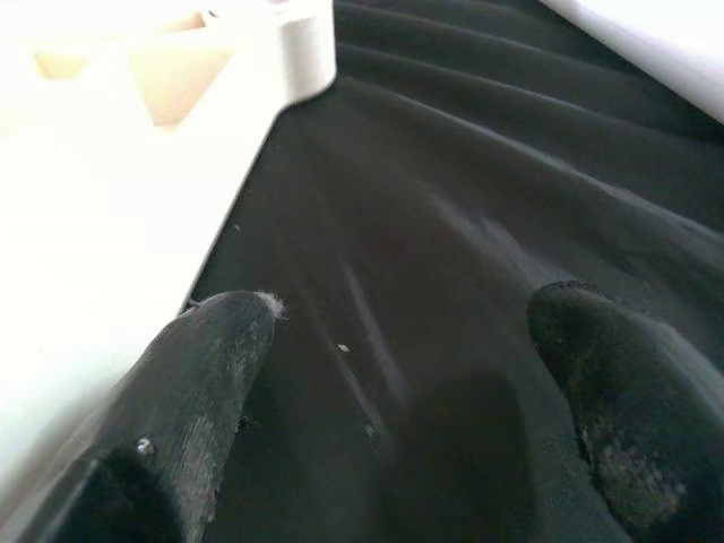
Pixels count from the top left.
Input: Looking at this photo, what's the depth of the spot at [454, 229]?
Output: About 15.4 centimetres.
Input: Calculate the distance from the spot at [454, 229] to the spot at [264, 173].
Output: About 8.1 centimetres.
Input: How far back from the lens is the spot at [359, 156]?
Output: About 18.8 centimetres.
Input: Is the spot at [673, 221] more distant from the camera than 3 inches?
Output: Yes.
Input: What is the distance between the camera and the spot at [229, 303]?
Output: About 8.6 centimetres.
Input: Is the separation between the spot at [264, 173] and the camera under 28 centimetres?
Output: Yes.
